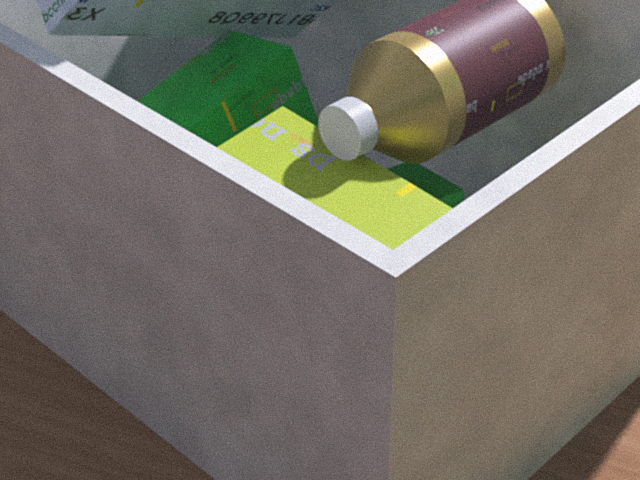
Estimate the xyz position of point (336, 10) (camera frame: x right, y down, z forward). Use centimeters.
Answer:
(1.2, -16.1, 89.5)

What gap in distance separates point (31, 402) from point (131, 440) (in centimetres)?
7.0

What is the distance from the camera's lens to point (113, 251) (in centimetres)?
66.3

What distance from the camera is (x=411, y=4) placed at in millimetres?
839

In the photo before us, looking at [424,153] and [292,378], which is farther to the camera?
[424,153]

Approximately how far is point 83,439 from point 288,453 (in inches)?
6.12

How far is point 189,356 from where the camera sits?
0.657 meters

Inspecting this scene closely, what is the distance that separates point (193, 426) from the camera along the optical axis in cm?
69.2

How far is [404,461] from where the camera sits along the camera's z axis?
0.577 meters

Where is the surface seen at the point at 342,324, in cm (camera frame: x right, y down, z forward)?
(1.0, 3.6, 54.1)

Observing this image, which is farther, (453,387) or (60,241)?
(60,241)

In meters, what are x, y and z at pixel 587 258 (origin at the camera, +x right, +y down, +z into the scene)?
(0.132, 0.009, 0.629)

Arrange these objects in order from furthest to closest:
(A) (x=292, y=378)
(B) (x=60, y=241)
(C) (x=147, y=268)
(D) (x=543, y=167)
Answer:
(B) (x=60, y=241), (C) (x=147, y=268), (A) (x=292, y=378), (D) (x=543, y=167)

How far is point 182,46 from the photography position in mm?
919

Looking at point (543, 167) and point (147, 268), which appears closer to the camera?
point (543, 167)

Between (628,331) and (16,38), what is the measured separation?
36.8cm

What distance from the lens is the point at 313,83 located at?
952 millimetres

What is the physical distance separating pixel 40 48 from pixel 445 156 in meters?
0.338

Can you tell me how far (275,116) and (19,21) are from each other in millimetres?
215

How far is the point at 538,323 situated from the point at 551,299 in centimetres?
1.3

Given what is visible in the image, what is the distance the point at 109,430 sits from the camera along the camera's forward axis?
0.734 metres

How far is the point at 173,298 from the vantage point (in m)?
0.640

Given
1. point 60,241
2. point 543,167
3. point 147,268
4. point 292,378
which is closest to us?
point 543,167
